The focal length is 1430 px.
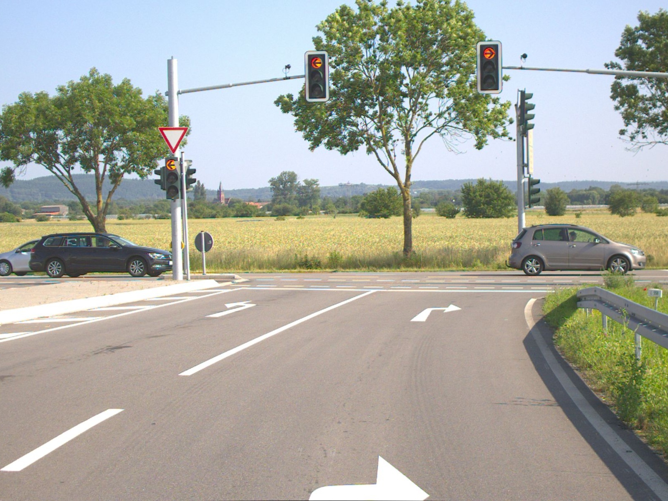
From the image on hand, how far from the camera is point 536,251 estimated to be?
144 ft

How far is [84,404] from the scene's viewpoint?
12184mm

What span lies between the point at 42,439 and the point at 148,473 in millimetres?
1591

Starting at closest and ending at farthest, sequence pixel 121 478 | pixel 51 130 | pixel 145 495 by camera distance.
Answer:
pixel 145 495
pixel 121 478
pixel 51 130

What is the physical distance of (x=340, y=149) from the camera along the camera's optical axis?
66641mm

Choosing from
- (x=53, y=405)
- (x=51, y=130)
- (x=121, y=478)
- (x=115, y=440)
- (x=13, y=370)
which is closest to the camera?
(x=121, y=478)

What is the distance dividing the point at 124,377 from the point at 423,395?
323cm

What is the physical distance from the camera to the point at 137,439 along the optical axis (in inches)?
405

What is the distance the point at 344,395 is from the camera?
43.5ft

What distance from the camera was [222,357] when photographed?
1713 centimetres

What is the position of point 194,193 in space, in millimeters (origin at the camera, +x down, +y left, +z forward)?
(-1449, 3539, 36202)

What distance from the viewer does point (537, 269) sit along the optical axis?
43837 millimetres

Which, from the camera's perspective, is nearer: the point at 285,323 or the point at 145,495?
the point at 145,495

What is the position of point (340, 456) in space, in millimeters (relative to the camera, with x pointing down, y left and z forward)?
(1373, -41, 9608)

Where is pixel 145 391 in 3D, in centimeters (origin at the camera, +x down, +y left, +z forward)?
(130, 175, 1322)

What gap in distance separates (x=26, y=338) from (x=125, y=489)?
1199 cm

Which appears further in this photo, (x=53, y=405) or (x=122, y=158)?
(x=122, y=158)

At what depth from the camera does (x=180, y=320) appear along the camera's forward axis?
23871 millimetres

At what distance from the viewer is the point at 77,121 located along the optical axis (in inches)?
2524

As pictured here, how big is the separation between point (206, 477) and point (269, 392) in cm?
460

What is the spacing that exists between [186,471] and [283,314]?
54.7 feet

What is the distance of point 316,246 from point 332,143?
6.73 meters

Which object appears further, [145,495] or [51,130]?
[51,130]
